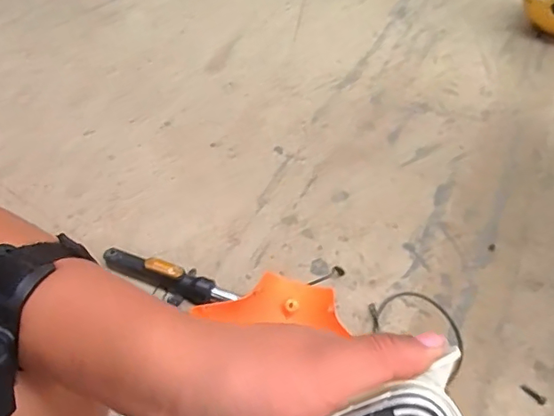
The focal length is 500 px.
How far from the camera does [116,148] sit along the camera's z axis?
1.141 m

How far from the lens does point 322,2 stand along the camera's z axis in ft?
5.543

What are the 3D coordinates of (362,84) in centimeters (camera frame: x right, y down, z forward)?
(21.8, -32.4, 138.9)

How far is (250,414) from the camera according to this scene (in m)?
0.208

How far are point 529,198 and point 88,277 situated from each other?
3.551ft

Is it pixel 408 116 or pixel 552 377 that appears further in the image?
pixel 408 116

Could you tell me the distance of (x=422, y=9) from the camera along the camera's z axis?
1715 mm

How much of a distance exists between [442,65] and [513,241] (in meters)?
0.621

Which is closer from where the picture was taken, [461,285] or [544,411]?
[544,411]

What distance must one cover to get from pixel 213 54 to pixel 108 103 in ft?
1.146

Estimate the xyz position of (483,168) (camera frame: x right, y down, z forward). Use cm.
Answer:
(45.1, -8.4, 119.3)

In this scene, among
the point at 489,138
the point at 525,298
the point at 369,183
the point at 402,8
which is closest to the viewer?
the point at 525,298

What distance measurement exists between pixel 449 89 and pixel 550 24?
41.0 cm

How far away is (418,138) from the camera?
124.4 centimetres

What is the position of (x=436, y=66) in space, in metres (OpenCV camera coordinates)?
(0.427, -0.384, 1.470)

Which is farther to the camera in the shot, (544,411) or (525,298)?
(525,298)

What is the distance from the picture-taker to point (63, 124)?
1.177 metres

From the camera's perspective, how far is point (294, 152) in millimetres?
1183

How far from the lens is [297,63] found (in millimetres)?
1417

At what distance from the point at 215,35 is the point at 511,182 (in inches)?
34.81

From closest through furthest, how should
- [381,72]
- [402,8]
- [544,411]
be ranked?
1. [544,411]
2. [381,72]
3. [402,8]

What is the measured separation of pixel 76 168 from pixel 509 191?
93.6 cm

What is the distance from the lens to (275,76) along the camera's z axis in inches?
54.21
